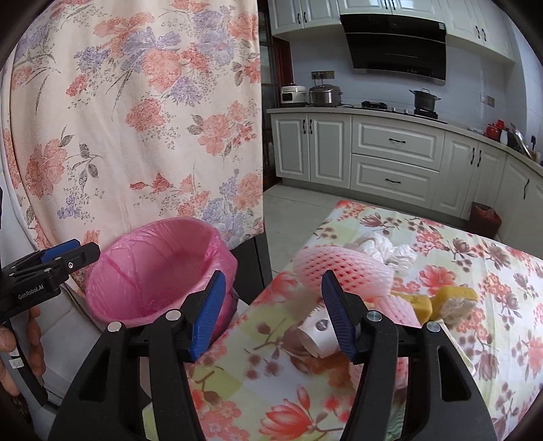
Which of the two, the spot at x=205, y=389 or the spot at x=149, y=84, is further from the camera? the spot at x=149, y=84
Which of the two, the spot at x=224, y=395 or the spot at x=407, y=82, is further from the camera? the spot at x=407, y=82
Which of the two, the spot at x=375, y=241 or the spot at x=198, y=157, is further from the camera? the spot at x=198, y=157
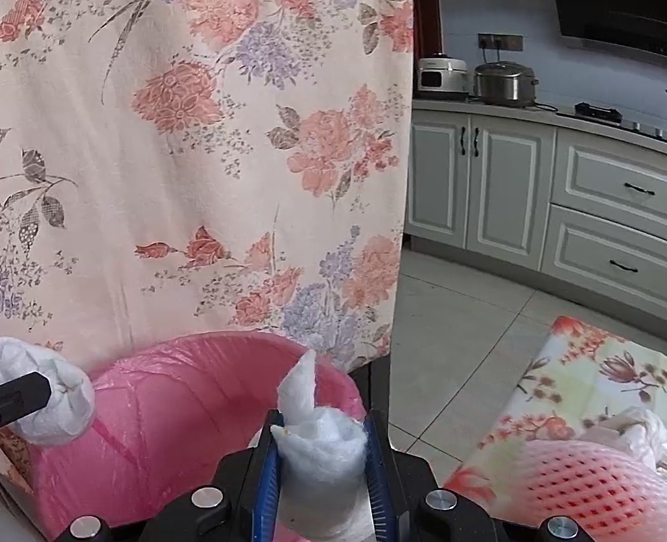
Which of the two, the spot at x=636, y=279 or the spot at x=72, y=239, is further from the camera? the spot at x=636, y=279
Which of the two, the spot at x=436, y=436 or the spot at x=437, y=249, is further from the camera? the spot at x=437, y=249
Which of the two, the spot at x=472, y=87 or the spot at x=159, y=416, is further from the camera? the spot at x=472, y=87
